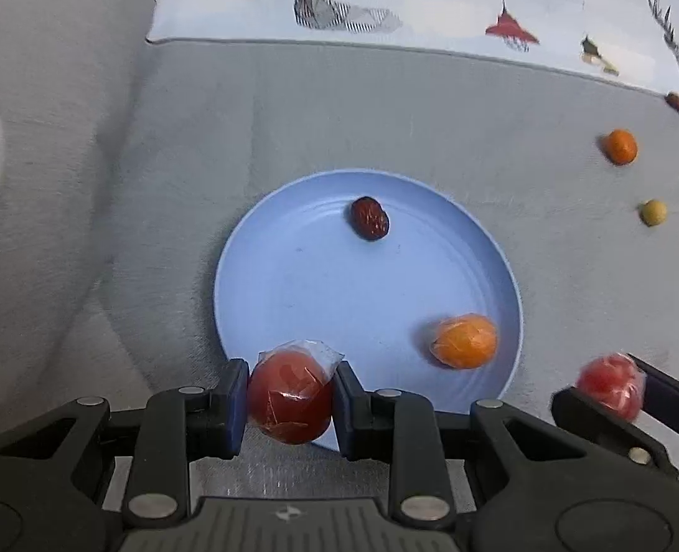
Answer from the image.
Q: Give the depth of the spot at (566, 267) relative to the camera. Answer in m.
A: 0.34 m.
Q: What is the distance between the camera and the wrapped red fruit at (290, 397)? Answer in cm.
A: 13 cm.
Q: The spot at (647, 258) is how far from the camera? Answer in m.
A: 0.37 m.
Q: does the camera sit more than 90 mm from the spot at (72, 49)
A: Yes.
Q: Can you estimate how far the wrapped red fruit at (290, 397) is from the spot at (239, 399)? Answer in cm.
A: 2 cm.
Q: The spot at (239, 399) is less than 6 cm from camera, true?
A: No.
